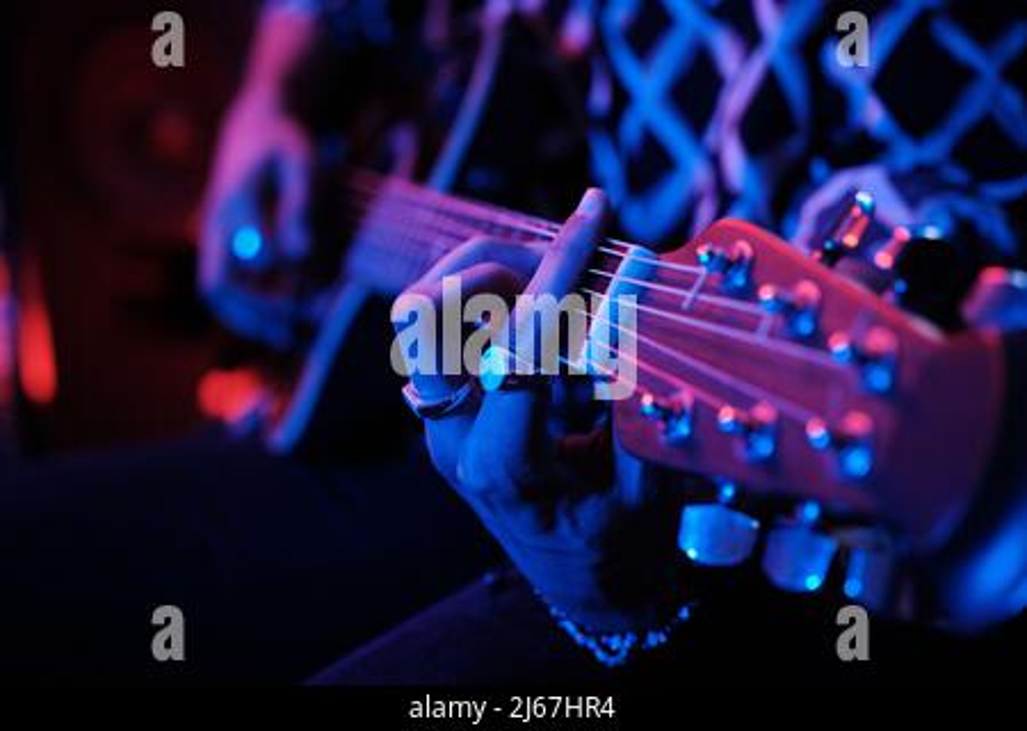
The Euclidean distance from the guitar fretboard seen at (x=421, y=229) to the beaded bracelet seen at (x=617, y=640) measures 29.5 cm.
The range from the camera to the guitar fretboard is 81.9 cm.
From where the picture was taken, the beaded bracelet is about 63.6 cm away.
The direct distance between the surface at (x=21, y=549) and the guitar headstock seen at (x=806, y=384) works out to 52.6 cm.
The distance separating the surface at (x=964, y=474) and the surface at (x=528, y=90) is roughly 53.5 cm.
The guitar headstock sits 45.6 cm from the camera.
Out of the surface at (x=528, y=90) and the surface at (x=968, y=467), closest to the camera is the surface at (x=968, y=467).
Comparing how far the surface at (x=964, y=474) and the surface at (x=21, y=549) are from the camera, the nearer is the surface at (x=964, y=474).
